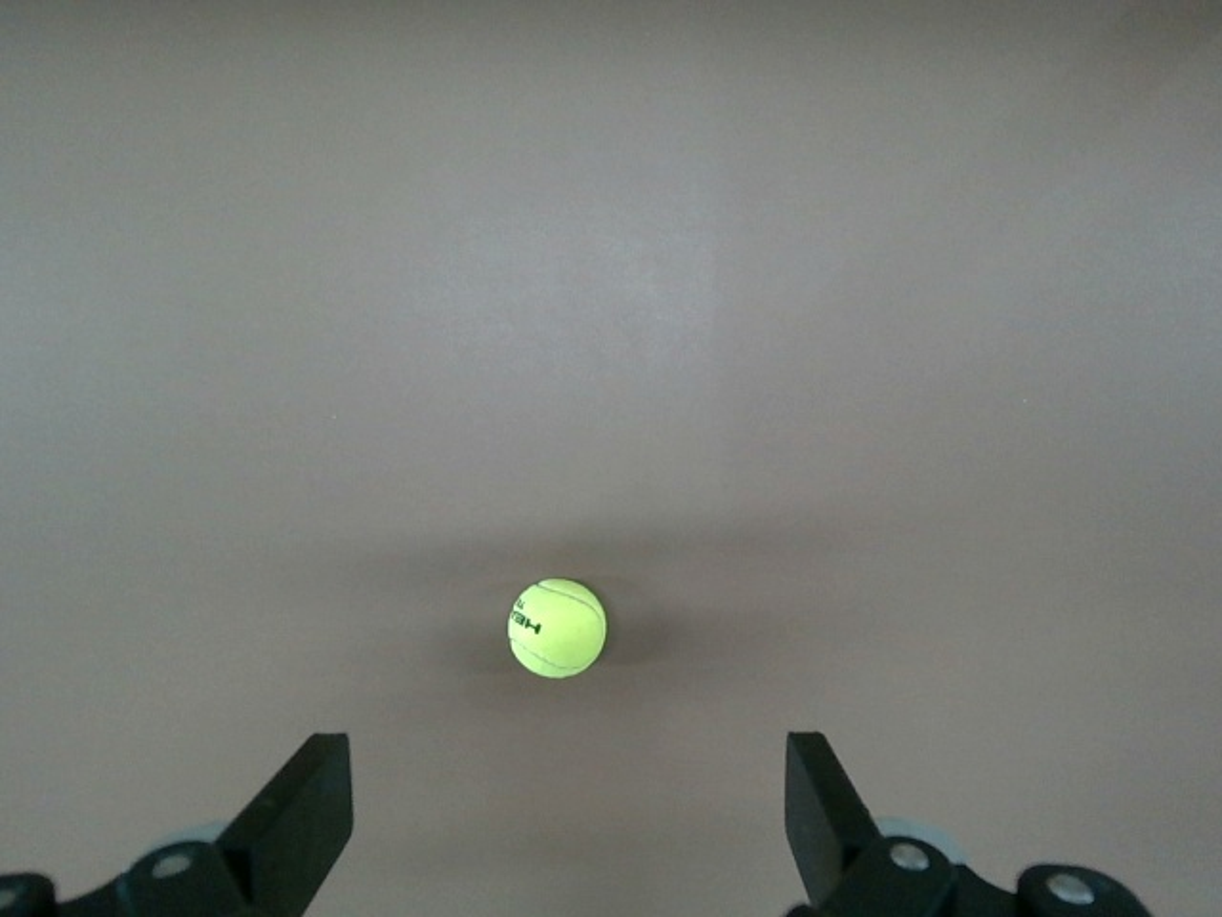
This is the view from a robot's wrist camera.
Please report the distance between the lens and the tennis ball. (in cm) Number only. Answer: 47.5
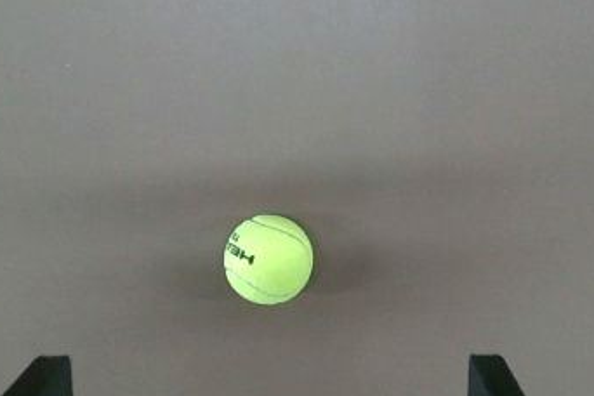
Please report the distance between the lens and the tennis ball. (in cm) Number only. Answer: 47.4
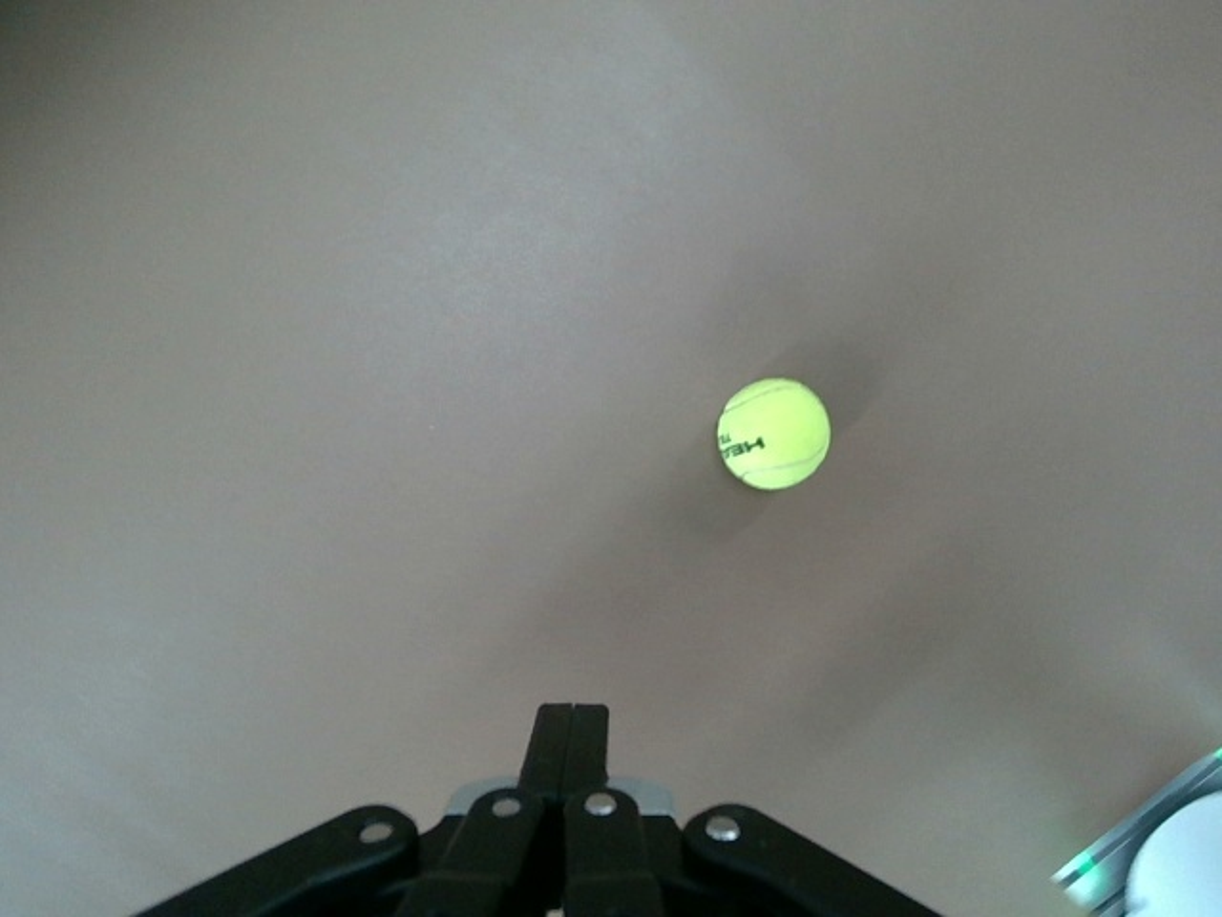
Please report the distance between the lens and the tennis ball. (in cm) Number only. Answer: 41.3
